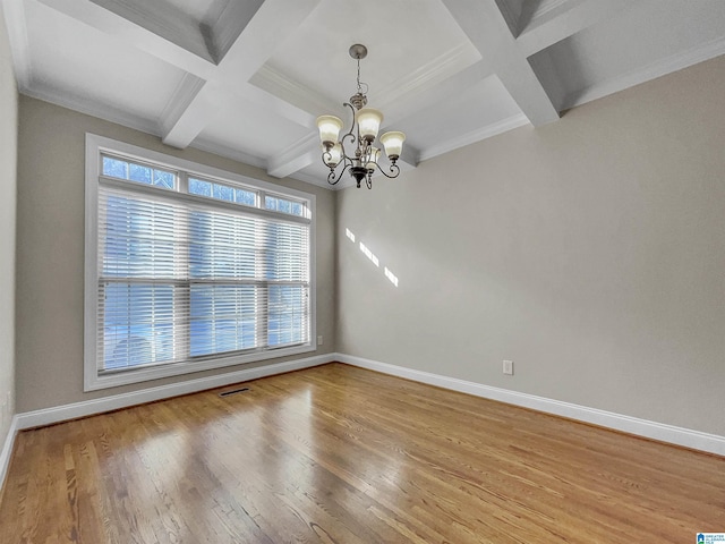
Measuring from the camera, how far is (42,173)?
8.59 feet

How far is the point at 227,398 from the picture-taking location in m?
3.28

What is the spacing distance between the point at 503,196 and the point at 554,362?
167cm

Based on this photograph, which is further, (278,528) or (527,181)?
(527,181)

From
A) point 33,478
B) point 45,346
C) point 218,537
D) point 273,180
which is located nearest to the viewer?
point 218,537

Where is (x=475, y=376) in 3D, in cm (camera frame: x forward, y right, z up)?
(333, 122, -114)

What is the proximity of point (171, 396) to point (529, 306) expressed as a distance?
12.5ft

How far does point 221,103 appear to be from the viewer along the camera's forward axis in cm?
260

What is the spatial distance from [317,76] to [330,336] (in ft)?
11.7

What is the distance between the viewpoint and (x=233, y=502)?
1.65 metres

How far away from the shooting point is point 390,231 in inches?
166

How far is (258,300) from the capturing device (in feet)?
13.5

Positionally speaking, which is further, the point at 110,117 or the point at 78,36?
the point at 110,117

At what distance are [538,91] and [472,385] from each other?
9.24 feet

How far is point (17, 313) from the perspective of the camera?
8.11 ft

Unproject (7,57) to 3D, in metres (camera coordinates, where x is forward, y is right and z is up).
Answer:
(1.99, -2.30, 1.39)

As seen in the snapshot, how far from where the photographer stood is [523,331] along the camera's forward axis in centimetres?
300

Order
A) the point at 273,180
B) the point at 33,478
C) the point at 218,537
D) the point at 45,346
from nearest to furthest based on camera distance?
1. the point at 218,537
2. the point at 33,478
3. the point at 45,346
4. the point at 273,180

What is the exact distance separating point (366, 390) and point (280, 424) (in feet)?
3.80

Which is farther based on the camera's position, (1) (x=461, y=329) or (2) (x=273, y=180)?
(2) (x=273, y=180)

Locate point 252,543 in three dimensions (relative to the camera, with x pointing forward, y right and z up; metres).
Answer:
(1.38, -0.50, -1.22)

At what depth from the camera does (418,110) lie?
2678 mm

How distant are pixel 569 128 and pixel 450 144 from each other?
1.17m
